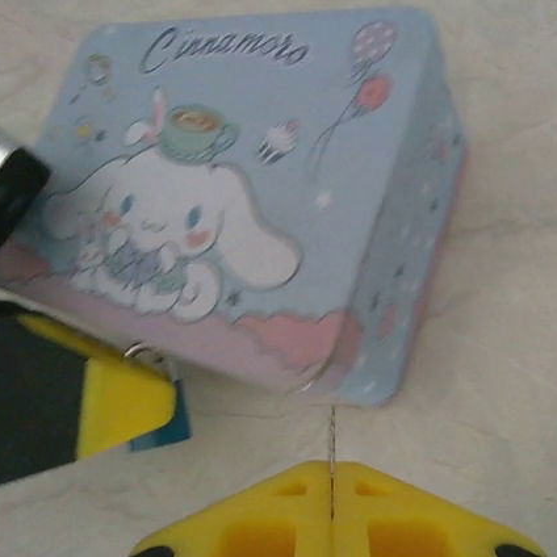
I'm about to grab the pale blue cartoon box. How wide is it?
7 inches
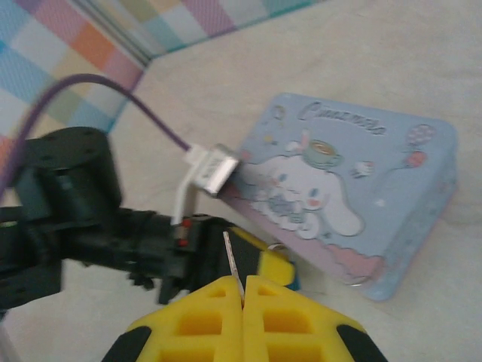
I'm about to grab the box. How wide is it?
5 inches
